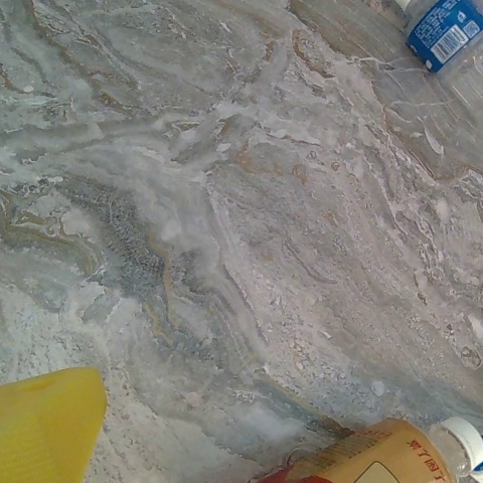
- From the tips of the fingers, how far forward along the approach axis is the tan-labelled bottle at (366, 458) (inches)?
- Roughly 2.7in ahead of the tips.
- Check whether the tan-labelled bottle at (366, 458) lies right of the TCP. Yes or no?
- yes
